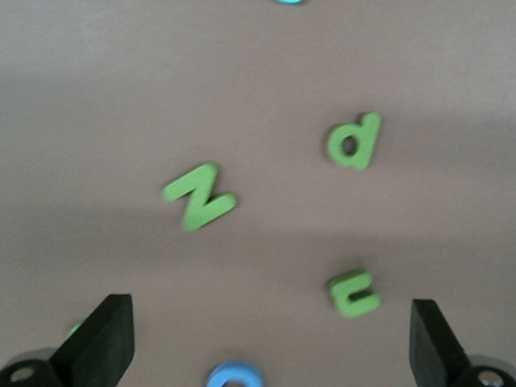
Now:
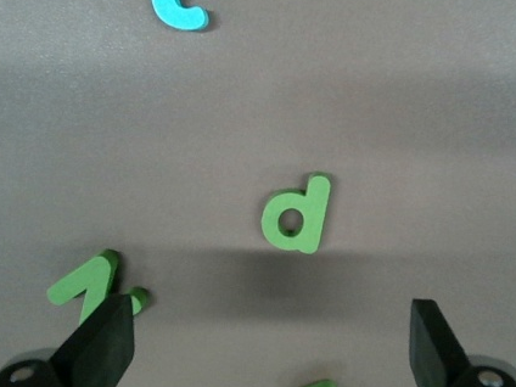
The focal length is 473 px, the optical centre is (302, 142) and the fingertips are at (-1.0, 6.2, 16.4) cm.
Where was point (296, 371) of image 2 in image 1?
[342, 260]
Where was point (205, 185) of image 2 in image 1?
[288, 117]
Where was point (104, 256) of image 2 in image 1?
[208, 165]
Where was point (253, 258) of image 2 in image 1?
[319, 172]
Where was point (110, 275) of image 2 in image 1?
[211, 180]
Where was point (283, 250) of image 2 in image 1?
[342, 166]
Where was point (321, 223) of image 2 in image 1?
[372, 147]
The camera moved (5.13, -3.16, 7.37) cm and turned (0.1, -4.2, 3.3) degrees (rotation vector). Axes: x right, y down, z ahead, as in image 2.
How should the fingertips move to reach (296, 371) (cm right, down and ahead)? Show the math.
Match in image 1: (342, 260)
Lens distortion: small
Corrected for the turn = (342, 260) rotated by (-0.1, 4.2, -3.3) degrees = (384, 258)
Parallax in y = 258 − 371 = -113 px
Pixels from centre = 258 − 142 = 116 px
Depth = (focal length × move down − pixels from centre × move ahead) / parallax = (473 × (-3.16) − 116 × 7.37) / (-113) = (-1494.68 − 854.92) / (-113) = -2349.6 / (-113) = 20.8 cm
Right of the camera = (x − centre x) × depth / focal length = (296 − 302) × 20.8 / 473 = -0.3 cm
Down from the camera = (y − centre y) × depth / focal length = (371 − 142) × 20.8 / 473 = 10.1 cm
Offset = (right, down, depth) − fingertips = (-0.3, 10.1, 20.8) − (-1.0, 6.2, 16.4) = (0.7, 3.9, 4.4) cm
Between the fingers? no
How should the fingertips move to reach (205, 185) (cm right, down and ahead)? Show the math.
Match in image 1: (288, 117)
Lens distortion: small
Corrected for the turn = (288, 117) rotated by (-0.1, 4.2, -3.3) degrees = (321, 118)
Parallax in x = 321 − 205 = 116 px
Pixels from centre = 321 − 302 = 19 px
Depth = (focal length × move right − pixels from centre × move ahead) / parallax = (473 × 5.13 − 19 × 7.37) / 116 = (2426.49 − 140.03) / 116 = 2286.46 / 116 = 19.7 cm
Right of the camera = (x − centre x) × depth / focal length = (205 − 302) × 19.7 / 473 = -4.0 cm
Down from the camera = (y − centre y) × depth / focal length = (185 − 142) × 19.7 / 473 = 1.8 cm
Offset = (right, down, depth) − fingertips = (-4.0, 1.8, 19.7) − (-1.0, 6.2, 16.4) = (-3.0, -4.4, 3.3) cm
Between the fingers? no
